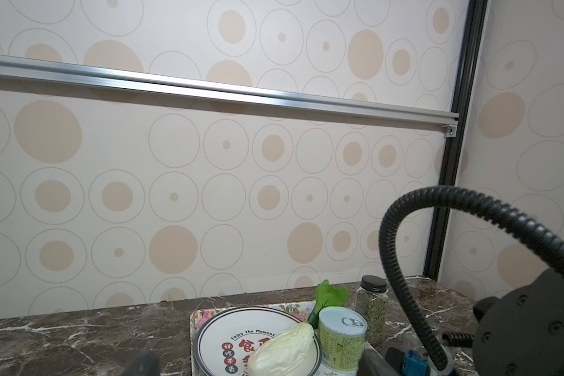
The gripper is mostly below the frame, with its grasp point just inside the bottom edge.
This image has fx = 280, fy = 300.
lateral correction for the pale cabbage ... right
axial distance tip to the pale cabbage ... 20 centimeters
